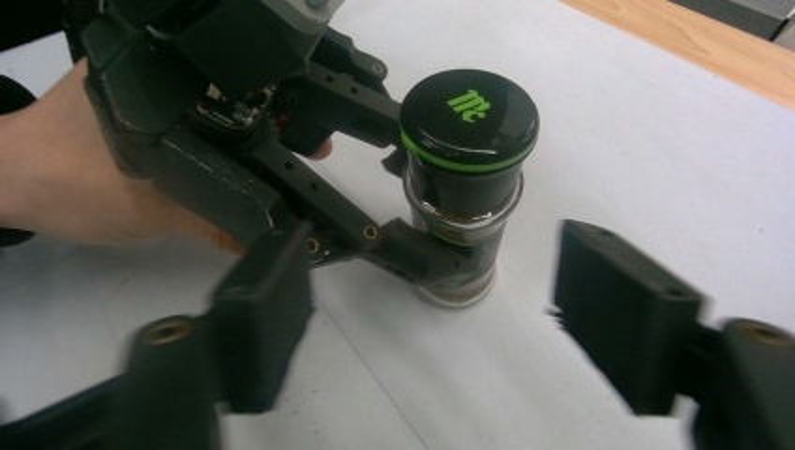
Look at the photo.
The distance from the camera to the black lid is 11.8 cm.
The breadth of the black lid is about 4.0 cm.
